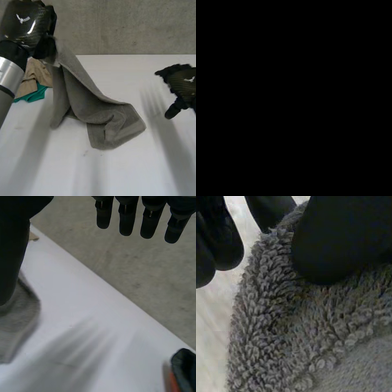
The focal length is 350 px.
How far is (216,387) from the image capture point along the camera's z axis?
62.5cm

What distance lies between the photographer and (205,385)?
620 millimetres

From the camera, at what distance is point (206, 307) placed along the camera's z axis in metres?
0.67

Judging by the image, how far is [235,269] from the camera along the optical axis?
0.71 meters

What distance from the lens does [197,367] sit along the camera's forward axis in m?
0.62
